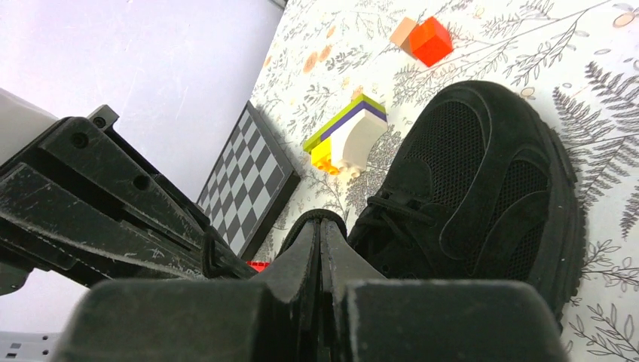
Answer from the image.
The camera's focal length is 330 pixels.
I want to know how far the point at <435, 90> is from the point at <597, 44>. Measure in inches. About 4 inches
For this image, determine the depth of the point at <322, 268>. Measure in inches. About 3 inches
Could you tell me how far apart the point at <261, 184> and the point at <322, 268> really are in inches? About 15 inches
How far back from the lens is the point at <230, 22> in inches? About 30 inches
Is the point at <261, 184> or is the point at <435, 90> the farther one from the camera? The point at <261, 184>
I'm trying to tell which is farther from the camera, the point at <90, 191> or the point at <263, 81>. The point at <263, 81>
